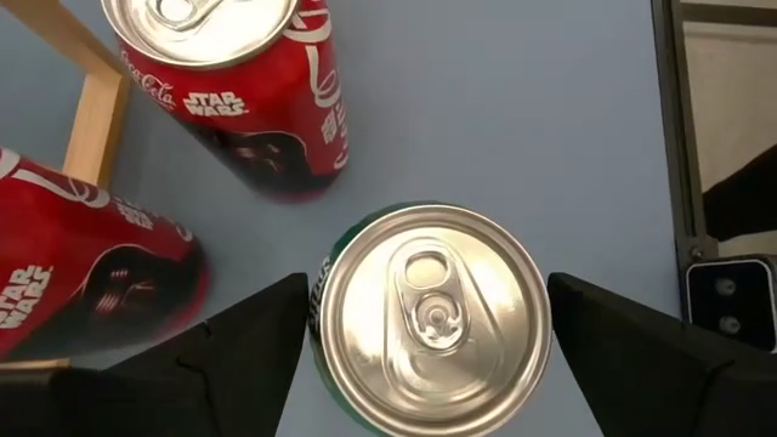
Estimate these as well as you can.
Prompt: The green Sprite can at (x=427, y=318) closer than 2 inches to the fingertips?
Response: yes

